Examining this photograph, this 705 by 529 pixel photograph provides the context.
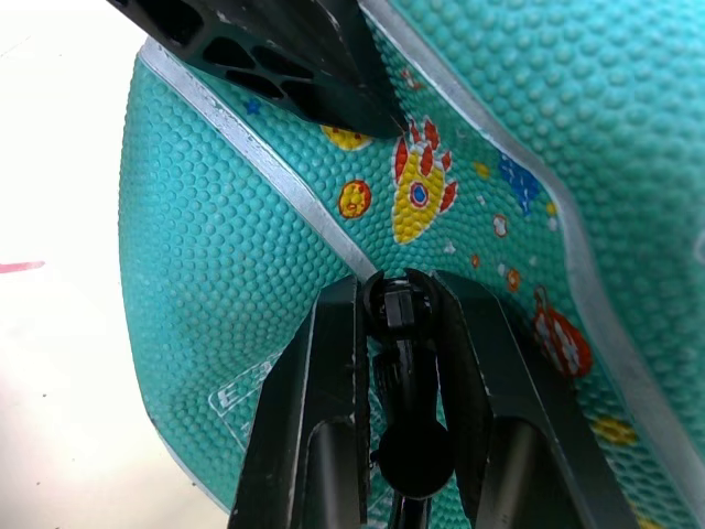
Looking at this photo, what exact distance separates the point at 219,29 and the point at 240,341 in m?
0.065

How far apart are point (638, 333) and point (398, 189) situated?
5.7 cm

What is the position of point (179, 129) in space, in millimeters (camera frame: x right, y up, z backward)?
(-35, 27, -88)

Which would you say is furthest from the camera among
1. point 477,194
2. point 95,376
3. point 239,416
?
point 95,376

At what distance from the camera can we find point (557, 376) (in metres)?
0.066

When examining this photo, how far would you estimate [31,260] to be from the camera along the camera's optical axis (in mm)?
133

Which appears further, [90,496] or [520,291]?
[90,496]

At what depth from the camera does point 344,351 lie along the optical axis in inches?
2.75

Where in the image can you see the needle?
(399,313)

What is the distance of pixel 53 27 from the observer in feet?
0.468

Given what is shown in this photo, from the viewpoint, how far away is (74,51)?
0.473 feet

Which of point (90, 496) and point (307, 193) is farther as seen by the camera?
point (90, 496)

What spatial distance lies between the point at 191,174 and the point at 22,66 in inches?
3.90

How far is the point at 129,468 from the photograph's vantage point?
135mm

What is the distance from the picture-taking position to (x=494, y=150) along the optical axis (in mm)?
72

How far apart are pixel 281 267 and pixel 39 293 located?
0.090 meters

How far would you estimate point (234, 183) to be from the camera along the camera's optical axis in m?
0.090

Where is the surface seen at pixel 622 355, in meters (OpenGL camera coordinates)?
(0.041, -0.014, -0.065)
